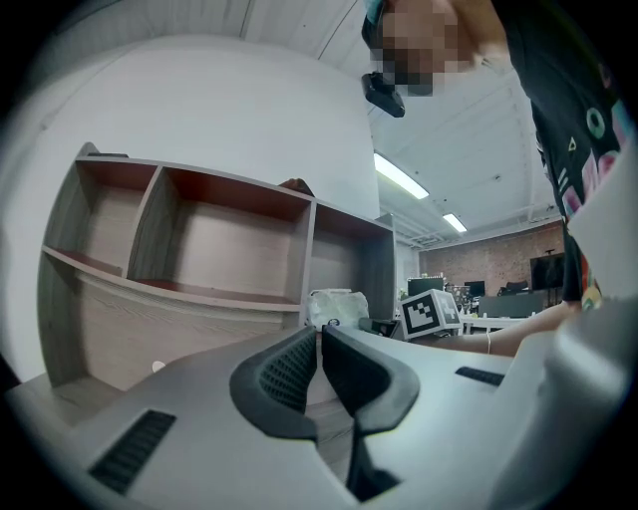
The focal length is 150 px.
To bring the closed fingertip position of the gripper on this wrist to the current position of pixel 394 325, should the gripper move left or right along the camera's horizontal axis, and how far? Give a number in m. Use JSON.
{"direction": "right", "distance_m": 0.131}

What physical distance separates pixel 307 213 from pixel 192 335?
393mm

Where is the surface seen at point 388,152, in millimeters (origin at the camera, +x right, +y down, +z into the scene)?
(1100, -1564, 1966)

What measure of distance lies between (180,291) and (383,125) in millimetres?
2447

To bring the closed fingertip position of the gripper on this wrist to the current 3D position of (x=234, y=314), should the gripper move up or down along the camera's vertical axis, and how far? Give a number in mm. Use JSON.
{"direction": "down", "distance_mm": 90}

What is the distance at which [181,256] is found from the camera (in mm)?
285

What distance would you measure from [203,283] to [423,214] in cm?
467.7

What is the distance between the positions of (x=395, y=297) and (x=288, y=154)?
0.561 metres

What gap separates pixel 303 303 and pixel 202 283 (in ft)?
0.809

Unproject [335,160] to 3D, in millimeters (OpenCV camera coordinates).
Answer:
(72, -375, 553)

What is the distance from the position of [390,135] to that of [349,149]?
5.877ft

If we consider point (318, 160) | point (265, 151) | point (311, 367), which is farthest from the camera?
point (318, 160)

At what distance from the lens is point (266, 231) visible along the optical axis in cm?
38.1

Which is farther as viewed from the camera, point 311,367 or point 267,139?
point 267,139

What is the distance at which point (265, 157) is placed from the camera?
1.390 feet

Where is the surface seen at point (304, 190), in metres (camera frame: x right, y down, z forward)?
(-0.027, -0.129, 0.298)

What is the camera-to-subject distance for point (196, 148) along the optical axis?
32.9 cm

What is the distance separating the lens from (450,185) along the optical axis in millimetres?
2328

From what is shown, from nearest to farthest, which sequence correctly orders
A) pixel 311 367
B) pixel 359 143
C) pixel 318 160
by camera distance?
pixel 311 367
pixel 318 160
pixel 359 143

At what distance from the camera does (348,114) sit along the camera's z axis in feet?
2.283

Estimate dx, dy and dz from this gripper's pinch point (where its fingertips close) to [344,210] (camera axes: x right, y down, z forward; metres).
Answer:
(0.054, -0.152, 0.229)

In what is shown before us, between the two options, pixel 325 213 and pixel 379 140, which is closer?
pixel 325 213

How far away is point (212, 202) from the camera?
1.040 feet

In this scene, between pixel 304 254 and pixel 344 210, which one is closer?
pixel 304 254

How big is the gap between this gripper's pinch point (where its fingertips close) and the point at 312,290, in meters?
0.311

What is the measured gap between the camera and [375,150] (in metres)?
1.489

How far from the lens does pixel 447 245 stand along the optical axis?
181.77 inches
